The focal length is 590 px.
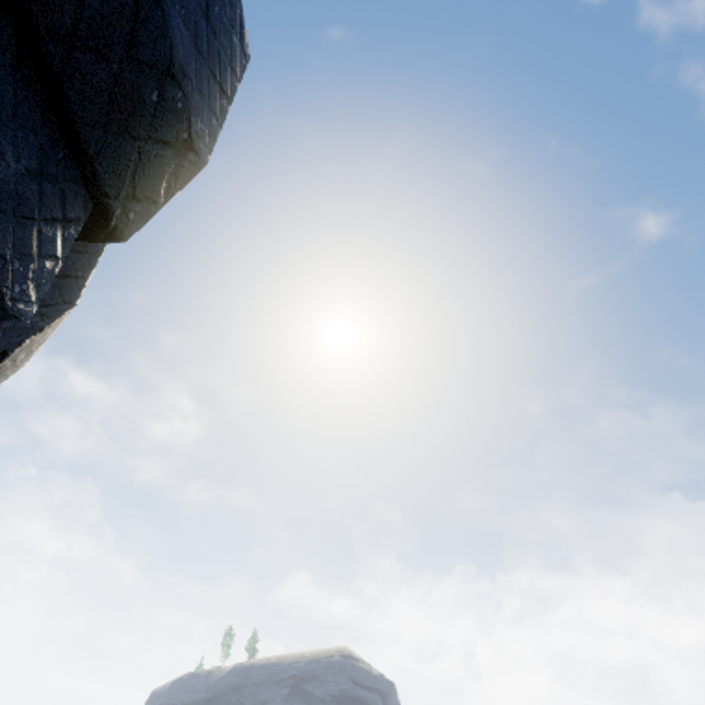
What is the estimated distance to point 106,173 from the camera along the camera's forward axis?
8.36 ft

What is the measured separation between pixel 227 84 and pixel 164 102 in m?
0.82

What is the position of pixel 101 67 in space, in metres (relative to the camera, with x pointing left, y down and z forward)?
(1.05, -1.18, 2.32)

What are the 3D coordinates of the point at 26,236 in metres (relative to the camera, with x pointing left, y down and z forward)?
(1.29, -0.46, 2.15)

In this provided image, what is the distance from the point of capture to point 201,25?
294 centimetres

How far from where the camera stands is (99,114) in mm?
2391

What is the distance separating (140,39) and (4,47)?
652 millimetres

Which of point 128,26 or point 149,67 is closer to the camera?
point 128,26

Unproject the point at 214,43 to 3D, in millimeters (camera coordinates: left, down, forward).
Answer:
(781, -1686, 3152)

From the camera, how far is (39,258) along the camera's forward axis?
225cm

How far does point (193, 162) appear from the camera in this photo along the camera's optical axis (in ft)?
10.1

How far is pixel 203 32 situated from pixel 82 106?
98 cm

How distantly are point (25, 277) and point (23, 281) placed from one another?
0.06 feet

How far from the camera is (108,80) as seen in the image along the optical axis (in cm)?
238

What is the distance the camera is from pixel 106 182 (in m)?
2.57

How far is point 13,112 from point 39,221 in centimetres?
41

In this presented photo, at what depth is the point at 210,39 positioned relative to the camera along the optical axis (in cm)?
309

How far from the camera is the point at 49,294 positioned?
416 cm

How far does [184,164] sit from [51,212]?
90 centimetres

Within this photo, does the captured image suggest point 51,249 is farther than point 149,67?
No
